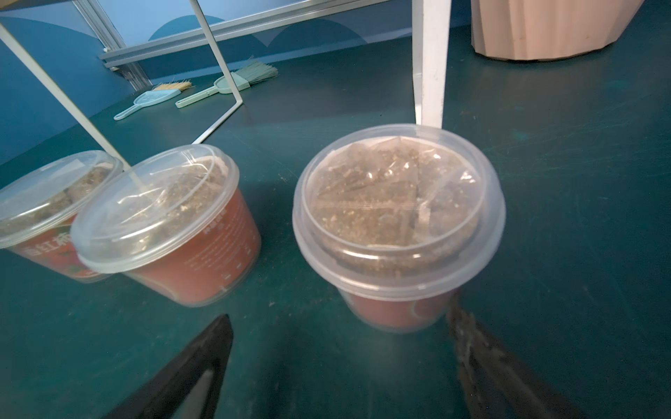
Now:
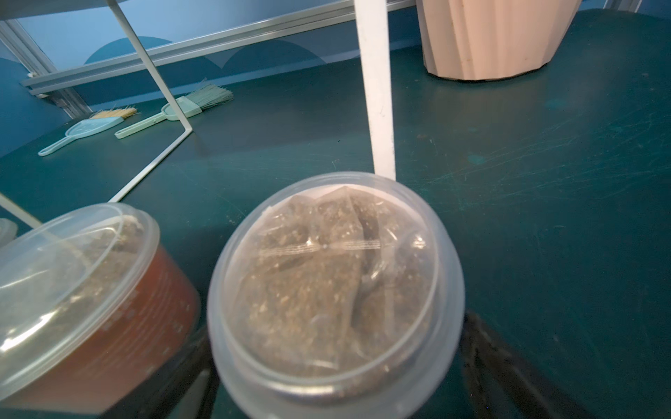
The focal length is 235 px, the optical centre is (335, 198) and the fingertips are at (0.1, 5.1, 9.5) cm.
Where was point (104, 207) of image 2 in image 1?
[198, 147]
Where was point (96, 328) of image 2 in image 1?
[200, 230]
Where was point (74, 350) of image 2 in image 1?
[186, 242]
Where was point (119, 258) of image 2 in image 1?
[211, 186]
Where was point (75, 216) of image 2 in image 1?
[171, 155]
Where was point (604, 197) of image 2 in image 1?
[655, 174]
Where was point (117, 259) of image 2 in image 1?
[209, 187]
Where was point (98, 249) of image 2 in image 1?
[195, 178]
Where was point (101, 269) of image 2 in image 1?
[199, 191]
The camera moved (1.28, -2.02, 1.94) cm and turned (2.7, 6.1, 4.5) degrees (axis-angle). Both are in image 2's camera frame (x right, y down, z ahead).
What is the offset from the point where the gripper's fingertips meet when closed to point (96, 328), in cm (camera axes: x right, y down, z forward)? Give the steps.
In image 1: (200, 230)
Lens distortion: small
Without the rotation = (200, 230) rotated by (-2.7, -6.1, -4.5) degrees = (167, 256)
Disparity in y = 256 − 328 = -72 px
Pixels from centre = 256 − 198 = 58 px
Depth = (focal length × move down − pixels from centre × move ahead) / disparity = (235 × (-2.02) − 58 × 1.94) / (-72) = (-474.7 − 112.52) / (-72) = -587.22 / (-72) = 8.2 cm
Right of the camera ≈ -8.3 cm
Down from the camera ≈ 4.2 cm
From the fingertips = (right, down, depth) − fingertips = (-8.3, 4.2, 8.2) − (0.1, 5.1, 9.5) = (-8.4, -0.9, -1.3) cm
Between the fingers? no
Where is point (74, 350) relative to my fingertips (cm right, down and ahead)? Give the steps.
In image 1: (186, 242)
Lens distortion: small
Without the rotation = (186, 242) rotated by (-2.7, -6.1, -4.5) degrees = (151, 271)
Disparity in y = 271 − 350 = -79 px
Pixels from centre = 271 − 198 = 73 px
Depth = (focal length × move down − pixels from centre × move ahead) / disparity = (235 × (-2.02) − 73 × 1.94) / (-79) = (-474.7 − 141.62) / (-79) = -616.32 / (-79) = 7.8 cm
Right of the camera ≈ -8.6 cm
Down from the camera ≈ 4.7 cm
From the fingertips = (right, down, depth) − fingertips = (-8.6, 4.7, 7.8) − (0.1, 5.1, 9.5) = (-8.7, -0.4, -1.7) cm
Between the fingers? no
